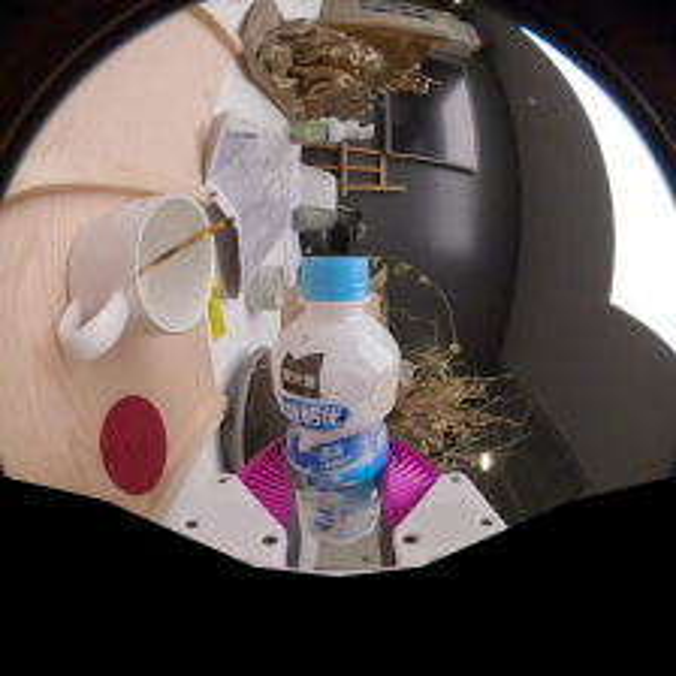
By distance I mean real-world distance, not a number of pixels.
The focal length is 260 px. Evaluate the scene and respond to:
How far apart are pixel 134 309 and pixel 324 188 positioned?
64.56 inches

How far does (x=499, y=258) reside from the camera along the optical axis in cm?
225.2

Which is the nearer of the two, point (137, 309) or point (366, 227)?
point (137, 309)

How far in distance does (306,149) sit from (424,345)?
2.278 m

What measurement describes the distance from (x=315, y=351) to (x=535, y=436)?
2721 millimetres

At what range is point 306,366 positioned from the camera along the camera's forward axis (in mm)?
96

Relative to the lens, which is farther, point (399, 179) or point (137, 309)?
point (399, 179)

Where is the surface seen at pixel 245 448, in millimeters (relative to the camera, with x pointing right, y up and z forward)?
(-143, -170, 359)

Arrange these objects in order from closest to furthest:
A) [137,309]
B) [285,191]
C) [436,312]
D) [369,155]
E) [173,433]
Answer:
[137,309], [173,433], [285,191], [369,155], [436,312]

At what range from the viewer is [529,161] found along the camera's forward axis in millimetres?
1607

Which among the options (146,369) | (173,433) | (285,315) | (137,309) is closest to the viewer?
(137,309)

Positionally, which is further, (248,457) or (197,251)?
(248,457)

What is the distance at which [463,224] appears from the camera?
2148mm

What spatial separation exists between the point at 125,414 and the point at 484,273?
2815 millimetres

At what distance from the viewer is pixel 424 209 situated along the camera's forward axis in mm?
2121

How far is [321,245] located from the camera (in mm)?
1835

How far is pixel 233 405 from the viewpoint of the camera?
334mm

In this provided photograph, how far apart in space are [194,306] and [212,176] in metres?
0.212

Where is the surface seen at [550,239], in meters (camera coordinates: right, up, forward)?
(1.915, 0.877, 1.663)

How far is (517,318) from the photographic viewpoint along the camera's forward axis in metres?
2.345

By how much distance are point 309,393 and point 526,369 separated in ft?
9.261

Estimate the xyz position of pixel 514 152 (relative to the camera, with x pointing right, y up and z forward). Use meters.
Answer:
(1.847, 1.945, 1.731)

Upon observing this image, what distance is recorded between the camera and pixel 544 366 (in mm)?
1867
